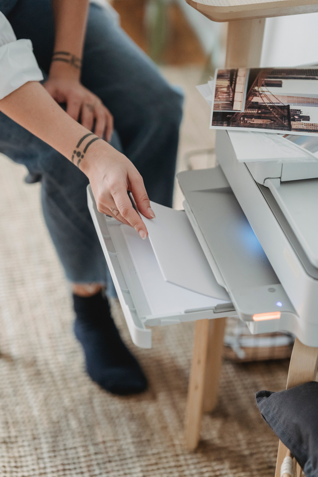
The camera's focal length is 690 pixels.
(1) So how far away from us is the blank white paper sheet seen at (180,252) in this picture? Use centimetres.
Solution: Maybe 99.8 centimeters.
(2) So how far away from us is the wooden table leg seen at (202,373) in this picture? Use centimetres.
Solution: Maybe 126.6 centimeters.
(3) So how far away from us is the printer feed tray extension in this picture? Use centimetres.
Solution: Maybe 97.2 centimeters.
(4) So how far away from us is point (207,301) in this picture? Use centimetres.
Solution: Maybe 94.3 centimeters.
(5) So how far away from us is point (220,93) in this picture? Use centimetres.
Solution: Maybe 106.9 centimeters.
